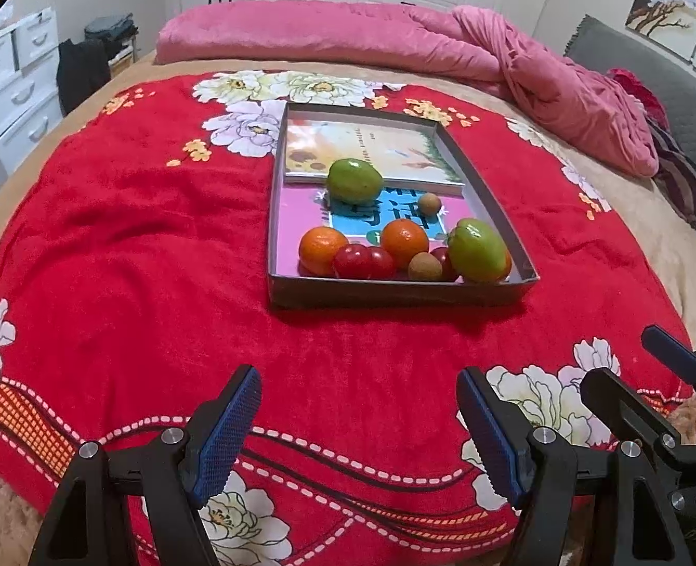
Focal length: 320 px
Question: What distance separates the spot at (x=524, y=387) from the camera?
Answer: 21.5 cm

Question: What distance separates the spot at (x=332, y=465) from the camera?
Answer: 16.9 cm

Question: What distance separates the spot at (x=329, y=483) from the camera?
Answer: 16.3 cm

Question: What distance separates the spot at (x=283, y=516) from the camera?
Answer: 15.0 cm

